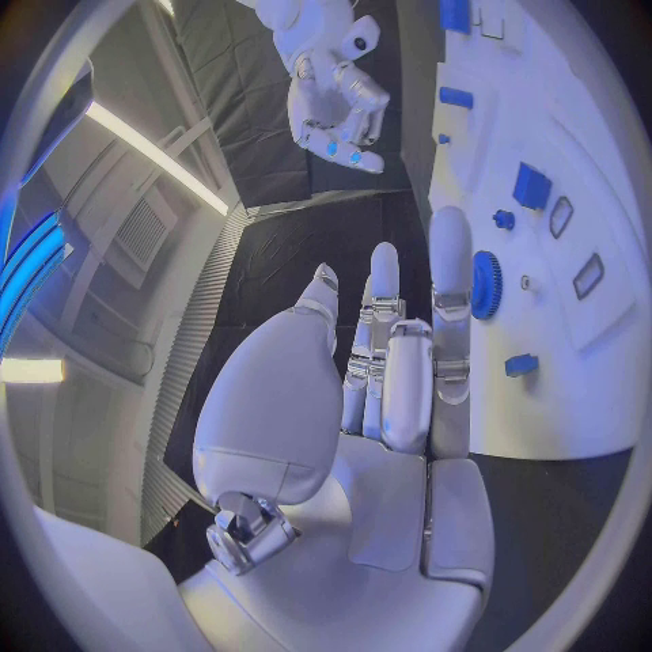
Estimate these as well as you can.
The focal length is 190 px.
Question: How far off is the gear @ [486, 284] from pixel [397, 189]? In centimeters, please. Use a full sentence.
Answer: A straight line from pixel [397, 189] to the gear @ [486, 284] would be 123.3 cm long.

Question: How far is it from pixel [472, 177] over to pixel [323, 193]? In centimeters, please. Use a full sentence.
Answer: The distance from pixel [472, 177] to pixel [323, 193] is 124.8 cm.

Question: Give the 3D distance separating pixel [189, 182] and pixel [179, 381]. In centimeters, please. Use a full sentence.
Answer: Pixel [189, 182] and pixel [179, 381] sit about 137.8 cm from each other.

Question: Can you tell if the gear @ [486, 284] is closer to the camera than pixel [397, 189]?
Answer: yes

